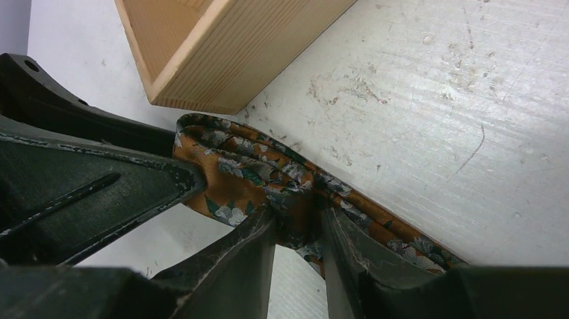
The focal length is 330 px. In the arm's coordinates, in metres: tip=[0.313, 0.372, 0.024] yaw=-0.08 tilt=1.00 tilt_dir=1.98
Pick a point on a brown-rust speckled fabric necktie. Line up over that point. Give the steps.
Brown-rust speckled fabric necktie: pixel (257, 174)
Going straight down, the gripper lands at: (298, 213)
Offset right in the picture ≈ -0.011 m
Offset up in the picture ≈ 0.018 m
Picture right, in the arm's axes = (cos(yaw), sin(yaw)) = (cos(-0.08), sin(-0.08)) = (0.997, -0.080)
Picture up, in the arm's axes = (-sin(yaw), cos(yaw)) = (0.080, 0.997)
Move = offset right · picture right + offset up · picture up = -0.011 · (0.997, -0.080) + 0.018 · (0.080, 0.997) = (-0.010, 0.019) m
Target = tip + move = (0.313, 0.372) + (-0.010, 0.019) = (0.303, 0.391) m
Length of the move = √((-0.010)² + 0.019²) = 0.021 m
Lined up already (within 0.02 m)? 0.021 ≥ 0.02, so no
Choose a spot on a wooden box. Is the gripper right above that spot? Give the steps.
Wooden box: pixel (213, 43)
Going straight down, the gripper lands at: (298, 213)
Offset right in the picture ≈ -0.020 m
Offset up in the picture ≈ 0.073 m
Picture right, in the arm's axes = (cos(yaw), sin(yaw)) = (cos(-0.08), sin(-0.08)) = (0.997, -0.080)
Picture up, in the arm's axes = (-sin(yaw), cos(yaw)) = (0.080, 0.997)
Move = offset right · picture right + offset up · picture up = -0.020 · (0.997, -0.080) + 0.073 · (0.080, 0.997) = (-0.014, 0.074) m
Target = tip + move = (0.313, 0.372) + (-0.014, 0.074) = (0.299, 0.446) m
Length of the move = √((-0.014)² + 0.074²) = 0.075 m
Lined up (within 0.02 m)? 0.075 ≥ 0.02, so no
